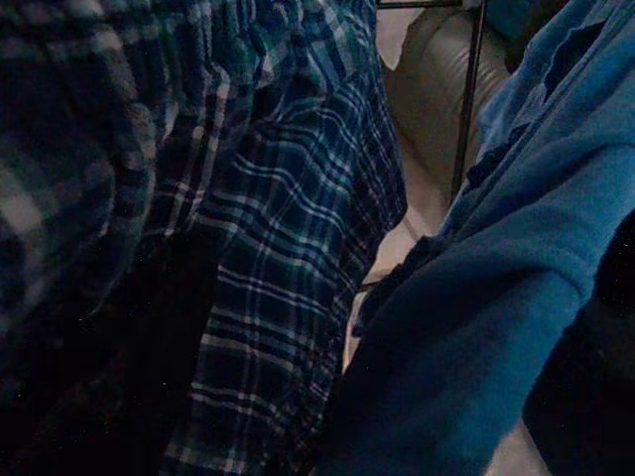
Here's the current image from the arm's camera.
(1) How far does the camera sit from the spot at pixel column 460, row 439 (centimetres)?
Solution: Approximately 6.4 cm.
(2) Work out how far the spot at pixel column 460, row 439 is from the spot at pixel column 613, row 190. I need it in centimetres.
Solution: Approximately 6.0 cm.
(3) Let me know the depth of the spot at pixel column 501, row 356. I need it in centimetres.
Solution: Approximately 6.8 cm.
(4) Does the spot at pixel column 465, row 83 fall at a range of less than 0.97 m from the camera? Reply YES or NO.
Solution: YES.
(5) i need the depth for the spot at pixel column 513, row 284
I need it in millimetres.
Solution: Approximately 74 mm.
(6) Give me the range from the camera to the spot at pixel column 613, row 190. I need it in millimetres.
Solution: Approximately 83 mm.
